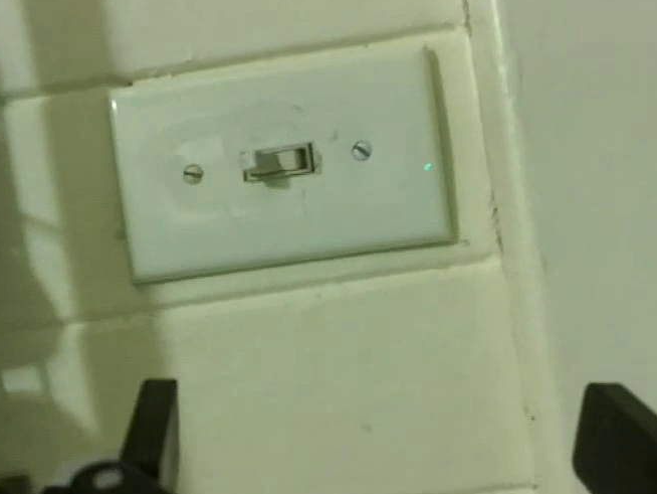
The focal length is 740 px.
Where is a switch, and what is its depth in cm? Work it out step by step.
Location: (188, 224)
Opposite edges: (120, 190), (448, 136)
Size in pixels = √((448 − 120)² + (190 − 136)²) = 332 px
Actual size ≈ 11.9 cm
Depth = focal length × actual size ÷ size in pixels = 740 × 11.9 ÷ 332 = 26.5 cm
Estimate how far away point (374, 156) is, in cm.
26.3
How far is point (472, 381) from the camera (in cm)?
27.1
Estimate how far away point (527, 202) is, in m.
0.242
